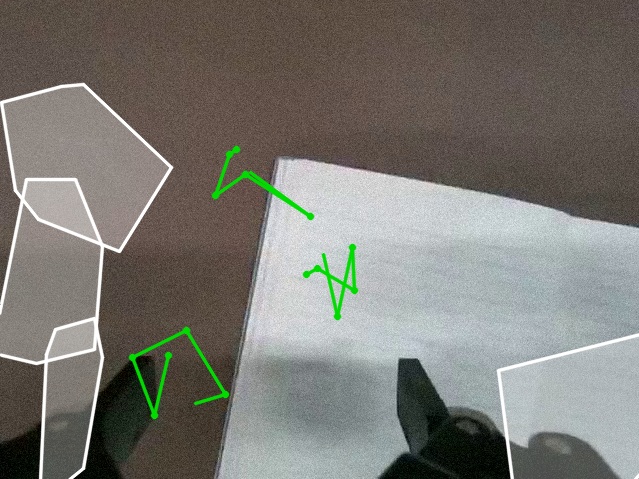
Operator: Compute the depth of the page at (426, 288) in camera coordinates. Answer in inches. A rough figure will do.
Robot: That's 8 inches.
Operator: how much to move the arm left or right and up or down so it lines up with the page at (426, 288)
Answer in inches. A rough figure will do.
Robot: 3 inches to the right and 1 inch up, then it's aligned.
